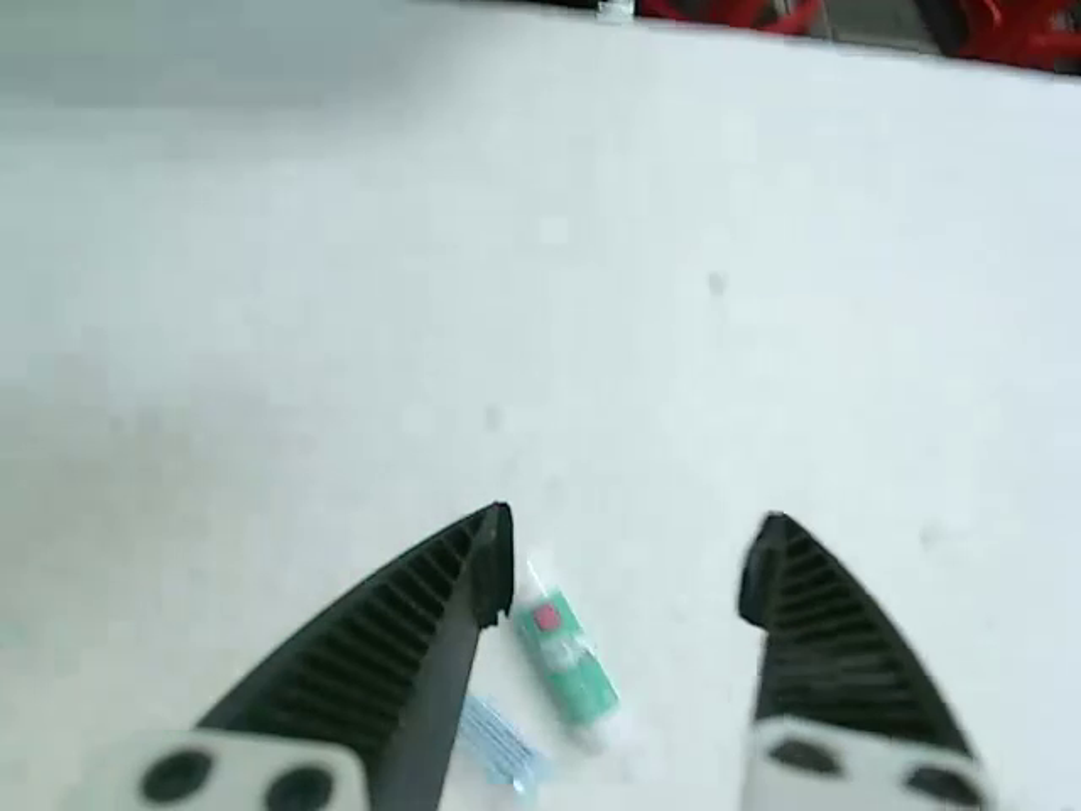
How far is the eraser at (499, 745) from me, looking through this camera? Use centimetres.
27.1 cm.
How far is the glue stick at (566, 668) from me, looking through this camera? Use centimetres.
28.1 cm.
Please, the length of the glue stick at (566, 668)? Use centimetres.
It measures roughly 7.0 cm.
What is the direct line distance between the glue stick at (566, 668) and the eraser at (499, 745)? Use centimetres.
It comes to 3.5 cm.
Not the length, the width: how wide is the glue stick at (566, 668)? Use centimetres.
2.3 cm
